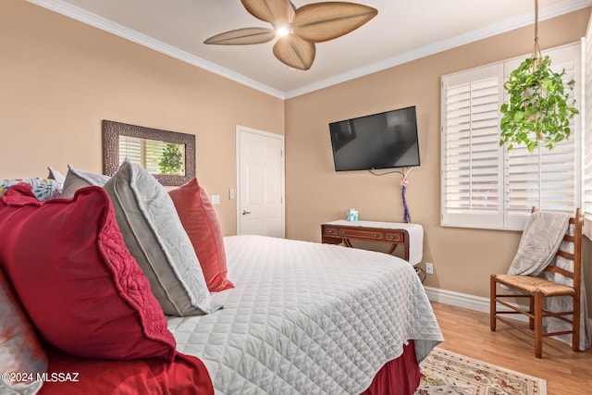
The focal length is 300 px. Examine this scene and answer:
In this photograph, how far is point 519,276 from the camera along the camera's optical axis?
2516mm

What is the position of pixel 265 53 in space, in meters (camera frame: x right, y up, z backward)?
(-0.34, 1.63, -3.39)

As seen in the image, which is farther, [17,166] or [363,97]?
[363,97]

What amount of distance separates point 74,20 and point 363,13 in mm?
2443

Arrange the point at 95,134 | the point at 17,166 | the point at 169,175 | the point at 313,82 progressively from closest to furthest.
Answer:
the point at 17,166 → the point at 95,134 → the point at 169,175 → the point at 313,82

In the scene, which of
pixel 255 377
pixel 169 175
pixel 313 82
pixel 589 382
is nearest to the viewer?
pixel 255 377

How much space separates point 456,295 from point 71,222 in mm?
3418

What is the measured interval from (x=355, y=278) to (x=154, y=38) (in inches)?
123

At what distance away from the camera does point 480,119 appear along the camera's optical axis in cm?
292

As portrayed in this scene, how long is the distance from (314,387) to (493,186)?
106 inches

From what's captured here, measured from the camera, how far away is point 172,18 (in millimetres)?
2719

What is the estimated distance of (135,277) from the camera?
72cm

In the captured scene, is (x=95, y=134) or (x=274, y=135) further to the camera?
(x=274, y=135)

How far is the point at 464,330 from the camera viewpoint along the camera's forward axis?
255cm

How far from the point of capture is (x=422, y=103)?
10.9 feet

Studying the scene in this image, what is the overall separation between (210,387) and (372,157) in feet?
10.7

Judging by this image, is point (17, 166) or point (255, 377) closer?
point (255, 377)

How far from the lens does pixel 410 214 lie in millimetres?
3391

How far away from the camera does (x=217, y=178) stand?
147 inches

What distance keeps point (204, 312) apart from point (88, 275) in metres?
0.45

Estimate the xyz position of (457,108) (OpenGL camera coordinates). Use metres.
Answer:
(1.65, 0.91, -3.07)

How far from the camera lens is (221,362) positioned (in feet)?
2.59

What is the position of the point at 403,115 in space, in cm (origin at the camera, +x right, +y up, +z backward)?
(120, 92, -335)
